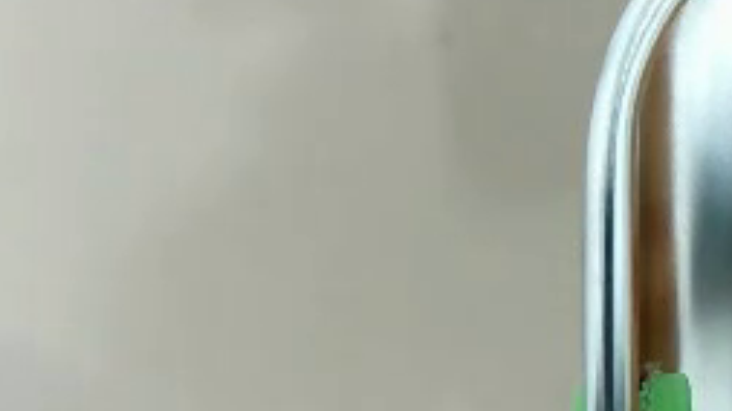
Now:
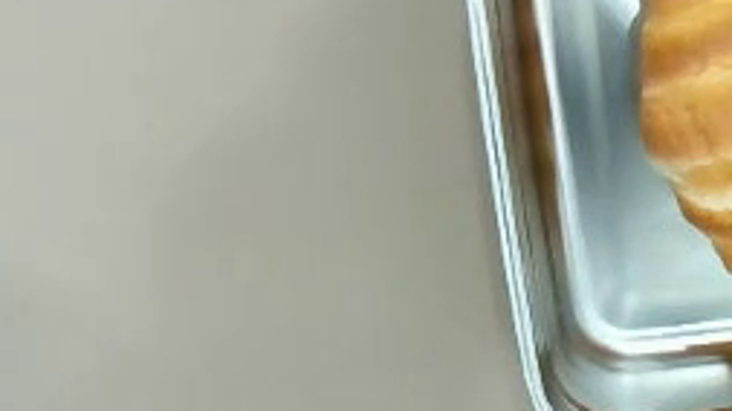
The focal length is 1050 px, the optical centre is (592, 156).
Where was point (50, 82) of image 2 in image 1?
[134, 207]
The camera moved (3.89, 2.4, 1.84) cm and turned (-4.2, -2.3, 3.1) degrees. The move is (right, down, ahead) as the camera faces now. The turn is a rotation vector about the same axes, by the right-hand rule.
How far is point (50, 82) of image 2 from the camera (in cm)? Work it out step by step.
Same point in image 1: (134, 207)
Lens distortion: too large to triangulate
Depth ~ 30.5 cm
